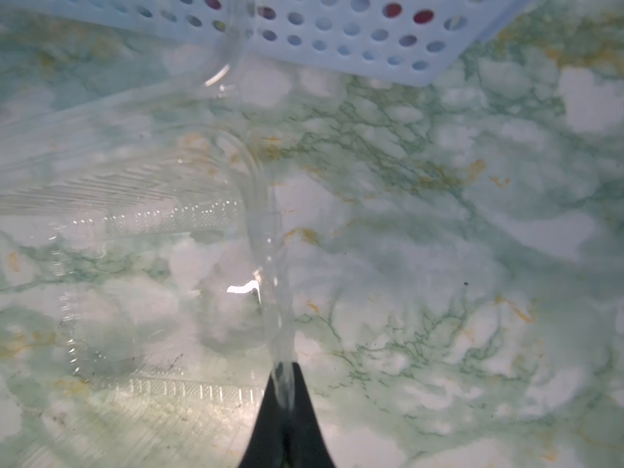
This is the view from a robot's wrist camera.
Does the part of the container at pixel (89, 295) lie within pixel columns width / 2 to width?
no

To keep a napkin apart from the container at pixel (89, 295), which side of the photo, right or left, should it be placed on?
right

